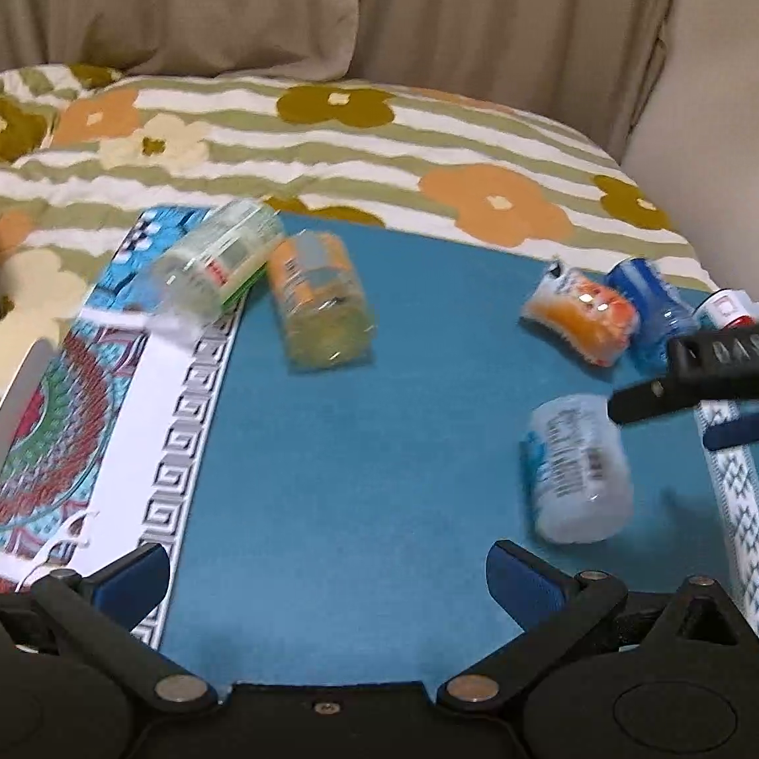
Would a small pan to the right move the green-labelled cup near [219, 259] closer to the edge of the picture? yes
Reading the photo right to left like a line of Arabic text, do you come to the green-labelled cup near [219, 259] after or before the photo's centre? after
